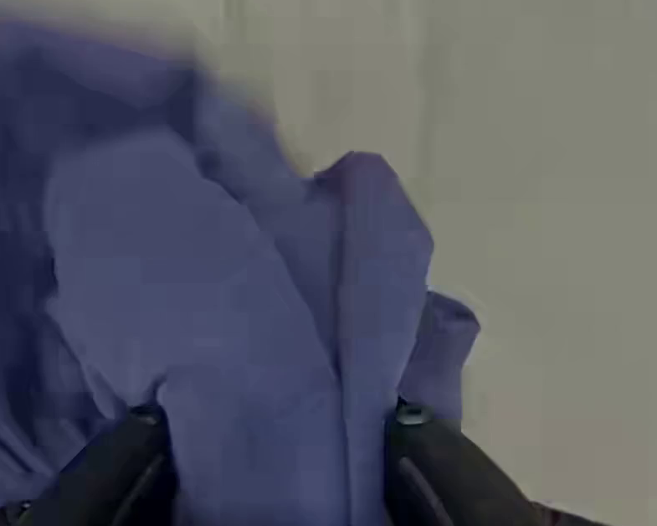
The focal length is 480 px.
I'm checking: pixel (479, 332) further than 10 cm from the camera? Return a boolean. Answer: True
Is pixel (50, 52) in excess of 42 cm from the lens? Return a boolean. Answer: False
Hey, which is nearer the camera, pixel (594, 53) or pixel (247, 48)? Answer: Pixel (247, 48).
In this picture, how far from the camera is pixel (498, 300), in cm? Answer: Roughly 24.1 cm.
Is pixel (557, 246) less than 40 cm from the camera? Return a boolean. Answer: True
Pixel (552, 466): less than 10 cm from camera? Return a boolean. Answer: False
